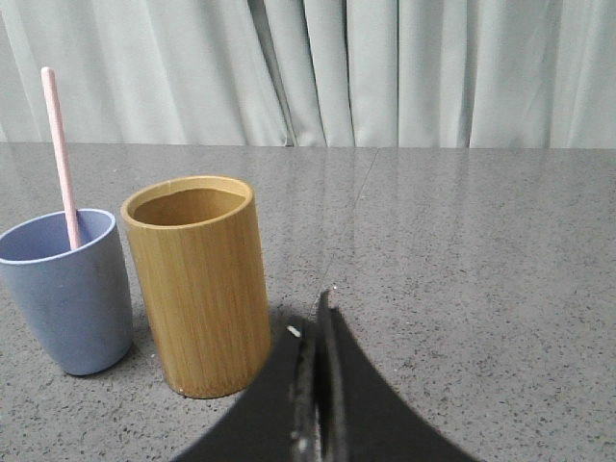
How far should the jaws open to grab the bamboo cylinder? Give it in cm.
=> About 7.8 centimeters.
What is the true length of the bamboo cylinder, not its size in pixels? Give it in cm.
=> About 15.1 centimeters.
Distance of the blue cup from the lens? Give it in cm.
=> About 30.6 centimeters.
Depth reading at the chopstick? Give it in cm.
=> About 35.0 centimeters.
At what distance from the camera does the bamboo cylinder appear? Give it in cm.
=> About 28.1 centimeters.
